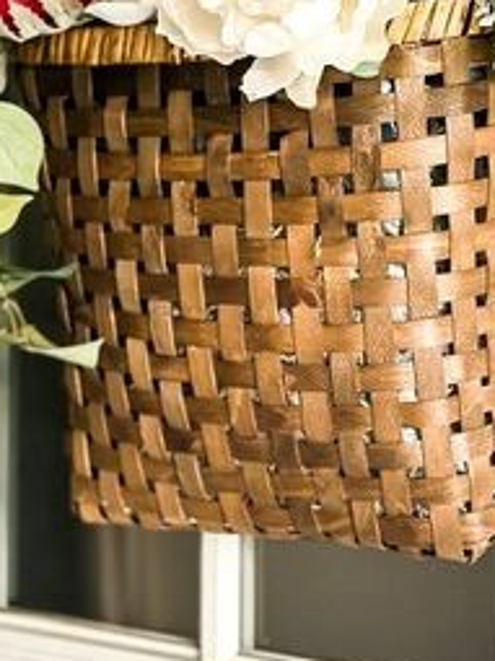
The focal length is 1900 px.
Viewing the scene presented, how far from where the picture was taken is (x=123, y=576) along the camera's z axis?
4.12 ft

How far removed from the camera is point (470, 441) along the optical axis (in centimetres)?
96

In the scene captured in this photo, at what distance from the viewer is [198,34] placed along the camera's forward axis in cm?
87

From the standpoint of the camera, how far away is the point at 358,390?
95 cm

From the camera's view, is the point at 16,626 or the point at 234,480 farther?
the point at 16,626

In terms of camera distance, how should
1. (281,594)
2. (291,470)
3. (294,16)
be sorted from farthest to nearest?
1. (281,594)
2. (291,470)
3. (294,16)

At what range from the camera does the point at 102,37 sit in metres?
0.95

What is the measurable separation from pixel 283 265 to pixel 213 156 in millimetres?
65

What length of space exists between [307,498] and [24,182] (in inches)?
8.6

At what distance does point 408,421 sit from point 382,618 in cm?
25

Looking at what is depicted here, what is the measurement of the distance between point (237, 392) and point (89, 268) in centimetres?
12

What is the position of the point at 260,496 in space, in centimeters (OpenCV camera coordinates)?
(1, 9, 101)

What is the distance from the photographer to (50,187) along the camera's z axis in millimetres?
1047

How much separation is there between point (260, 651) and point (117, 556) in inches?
4.7

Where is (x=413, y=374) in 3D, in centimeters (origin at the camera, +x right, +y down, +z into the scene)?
(8, 2, 94)

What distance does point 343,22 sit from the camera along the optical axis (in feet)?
2.77

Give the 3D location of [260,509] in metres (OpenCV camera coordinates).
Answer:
(0.01, 0.09, 1.02)

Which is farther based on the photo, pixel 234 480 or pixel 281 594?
pixel 281 594

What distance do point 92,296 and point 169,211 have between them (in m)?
0.09

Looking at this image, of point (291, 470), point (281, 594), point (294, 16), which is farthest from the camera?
point (281, 594)

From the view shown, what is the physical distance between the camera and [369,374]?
0.95 metres

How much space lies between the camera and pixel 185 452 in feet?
3.36

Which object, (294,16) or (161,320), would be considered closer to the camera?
(294,16)
